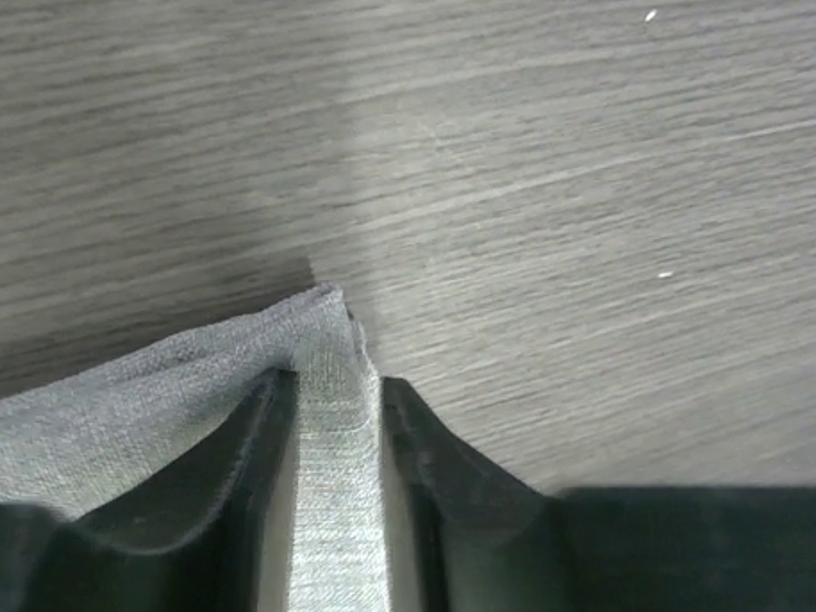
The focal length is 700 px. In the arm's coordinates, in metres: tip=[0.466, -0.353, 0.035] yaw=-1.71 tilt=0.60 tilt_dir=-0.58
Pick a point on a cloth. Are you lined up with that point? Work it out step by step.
Cloth: at (66, 445)
Going straight down, the gripper lands at: (327, 370)
Offset right in the picture ≈ -0.056 m
Offset up in the picture ≈ -0.011 m
Picture right, in the arm's axes = (cos(yaw), sin(yaw)) = (cos(-1.71), sin(-1.71)) = (-0.139, -0.990)
Picture up, in the arm's axes = (-sin(yaw), cos(yaw)) = (0.990, -0.139)
Move = offset right · picture right + offset up · picture up = -0.056 · (-0.139, -0.990) + (-0.011) · (0.990, -0.139) = (-0.003, 0.057) m
New position = tip + move = (0.466, -0.353) + (-0.003, 0.057) = (0.463, -0.296) m
Distance to move = √((-0.003)² + 0.057²) = 0.057 m
Lined up (within 0.02 m)? 0.057 ≥ 0.02, so no
